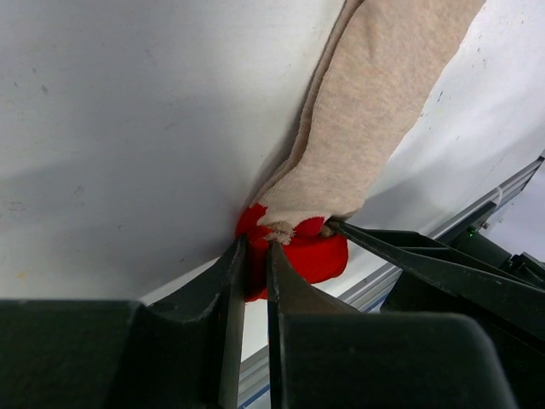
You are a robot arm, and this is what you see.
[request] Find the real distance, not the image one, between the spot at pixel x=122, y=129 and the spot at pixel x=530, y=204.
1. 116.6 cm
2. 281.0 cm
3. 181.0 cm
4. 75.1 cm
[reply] 4
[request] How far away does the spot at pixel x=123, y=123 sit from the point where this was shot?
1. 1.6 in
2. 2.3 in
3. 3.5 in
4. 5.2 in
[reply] 3
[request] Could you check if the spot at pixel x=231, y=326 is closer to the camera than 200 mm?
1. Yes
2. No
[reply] 1
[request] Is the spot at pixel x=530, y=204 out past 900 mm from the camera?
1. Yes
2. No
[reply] 2
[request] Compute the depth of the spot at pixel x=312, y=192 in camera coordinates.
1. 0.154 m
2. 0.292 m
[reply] 1
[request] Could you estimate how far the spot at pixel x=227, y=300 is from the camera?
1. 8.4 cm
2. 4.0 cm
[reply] 1
